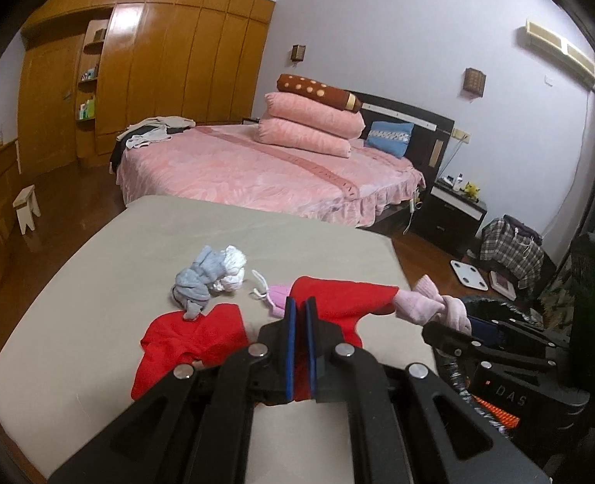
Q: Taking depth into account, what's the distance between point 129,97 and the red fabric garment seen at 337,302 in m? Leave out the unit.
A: 3.19
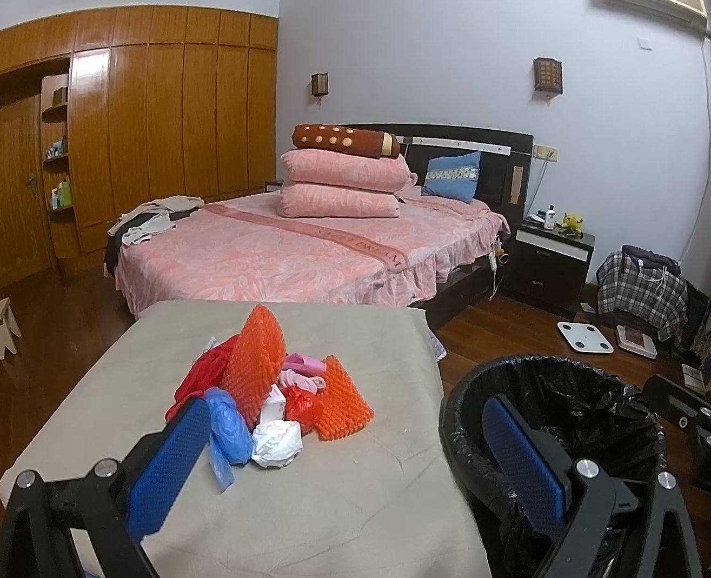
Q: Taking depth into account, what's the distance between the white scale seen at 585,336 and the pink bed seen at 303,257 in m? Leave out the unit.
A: 1.52
